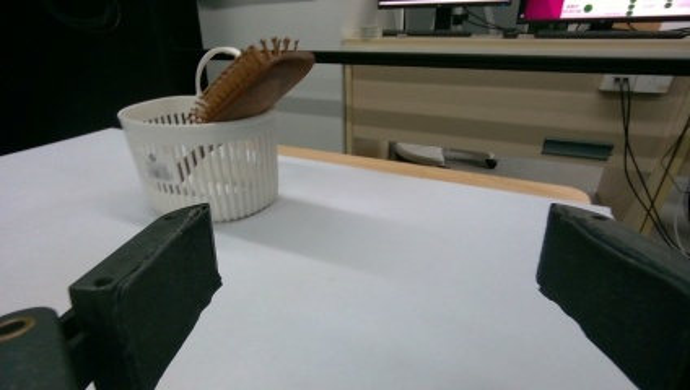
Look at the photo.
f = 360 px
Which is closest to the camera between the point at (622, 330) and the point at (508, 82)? the point at (622, 330)
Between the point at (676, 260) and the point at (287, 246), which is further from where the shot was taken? the point at (287, 246)
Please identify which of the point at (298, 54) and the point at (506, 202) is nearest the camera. the point at (298, 54)
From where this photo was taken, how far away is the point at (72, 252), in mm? 304 mm
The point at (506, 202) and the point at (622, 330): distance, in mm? 333 mm
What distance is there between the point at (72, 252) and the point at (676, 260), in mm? 384 mm
